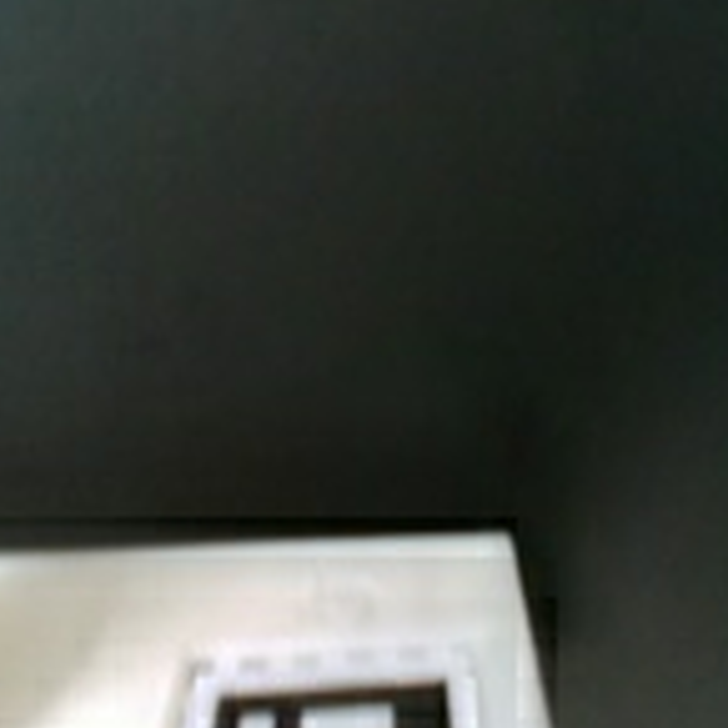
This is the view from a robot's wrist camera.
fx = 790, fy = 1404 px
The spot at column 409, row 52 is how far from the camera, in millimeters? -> About 88mm.
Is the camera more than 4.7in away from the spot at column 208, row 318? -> nope
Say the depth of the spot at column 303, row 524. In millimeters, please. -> It's about 97mm away.
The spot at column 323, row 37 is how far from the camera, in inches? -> About 3.5in.
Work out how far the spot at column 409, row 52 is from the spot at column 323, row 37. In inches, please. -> Best guess: 0.4in.
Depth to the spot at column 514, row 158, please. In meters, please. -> Maybe 0.089m.
